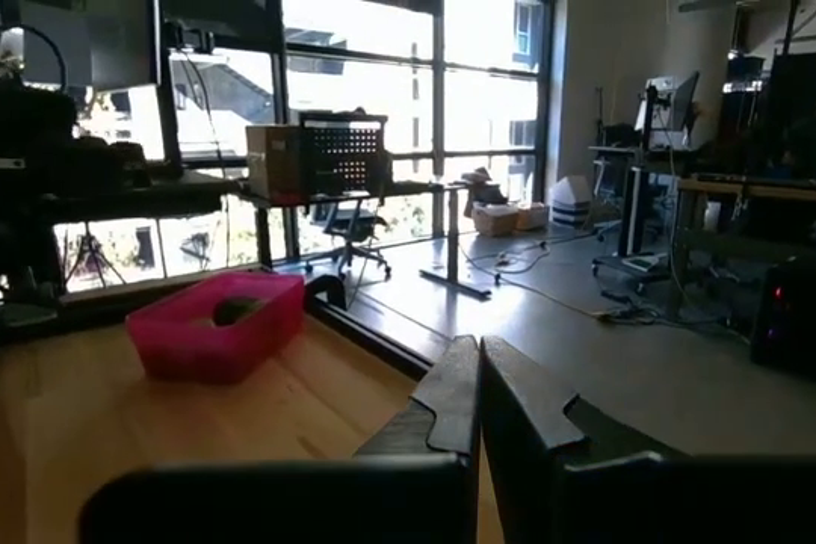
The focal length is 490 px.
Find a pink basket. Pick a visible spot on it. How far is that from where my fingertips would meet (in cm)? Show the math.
Where the fingertips would meet: pixel (487, 357), depth ≈ 10.9 cm
Pink basket: pixel (191, 349), depth ≈ 49.0 cm
Ahead = object depth - fingertip depth = 49.0 - 10.9 = 38.1 cm
Right of the fingertips ≈ -26.0 cm
Down from the fingertips ≈ 5.8 cm
Total distance = √(ahead² + right² + down²) = √(38.1² + (-26.0)² + 5.8²) = 46.5 cm
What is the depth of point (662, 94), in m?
3.478
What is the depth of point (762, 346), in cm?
247.4
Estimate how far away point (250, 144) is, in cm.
251.5
